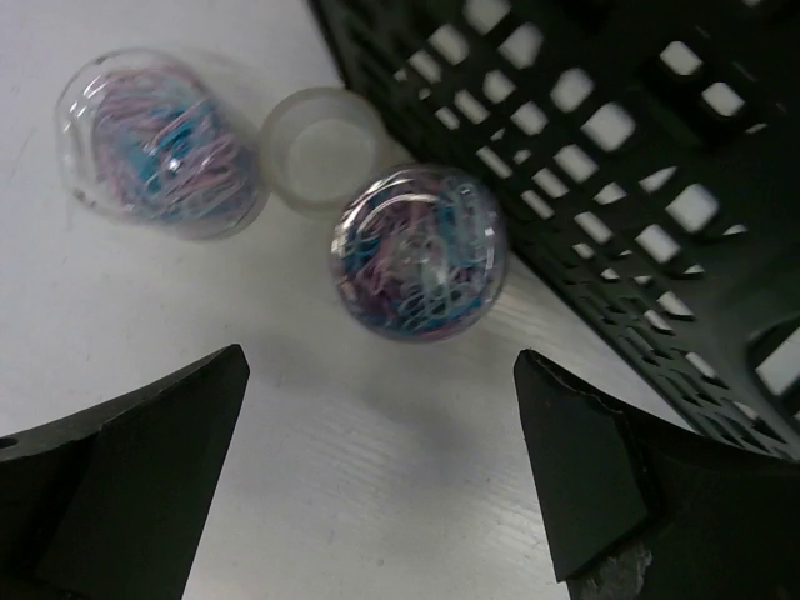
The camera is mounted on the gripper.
how far is the basket at (x=600, y=163) in front of gripper along the direction its pointing
In centimeters, please. Number only. Answer: 1.2
How far should the hand move laterally to line up with the basket at (x=600, y=163)? In centimeters, please. Number only. Use signs: + is right. Answer: +5.1
How big is the sideways gap from the hand to the loose lid at (x=323, y=148), and which way? In centimeters, please. Number only. Use signs: + is right. Answer: -2.7
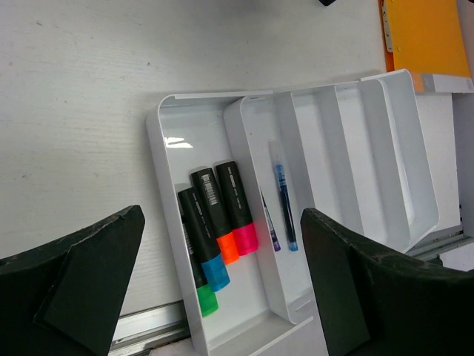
how far is the tray at (x=385, y=148) in front of gripper along the direction its pointing
In centimeters, please. Number only. Answer: 24.6
How far should the hand move laterally to line up with the tray at (x=385, y=148)? In centimeters, please. Number only. Count right as positive. Answer: +24.5
